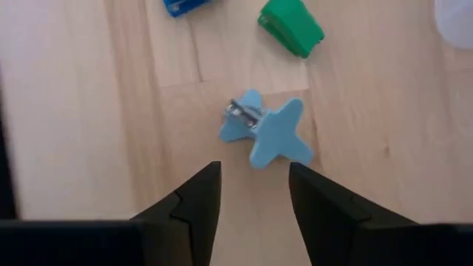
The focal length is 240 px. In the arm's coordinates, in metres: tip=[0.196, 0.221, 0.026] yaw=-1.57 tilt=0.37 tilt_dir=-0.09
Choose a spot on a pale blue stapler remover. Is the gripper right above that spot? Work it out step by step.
Pale blue stapler remover: at (261, 124)
Going straight down, the gripper lands at: (257, 171)
Gap right in the picture ≈ 0.000 m
Gap up in the picture ≈ 0.023 m
Picture right, in the arm's axes = (cos(yaw), sin(yaw)) = (cos(-1.57), sin(-1.57)) = (0.001, -1.000)
Picture up, in the arm's axes = (-sin(yaw), cos(yaw)) = (1.000, 0.001)
Move = gap right · picture right + gap up · picture up = 0.000 · (0.001, -1.000) + 0.023 · (1.000, 0.001) = (0.023, 0.000) m
New position = tip + move = (0.196, 0.221) + (0.023, 0.000) = (0.219, 0.221) m
Distance to move = √(0.023² + 0.000²) = 0.023 m
Lined up (within 0.02 m)? 0.023 ≥ 0.02, so no
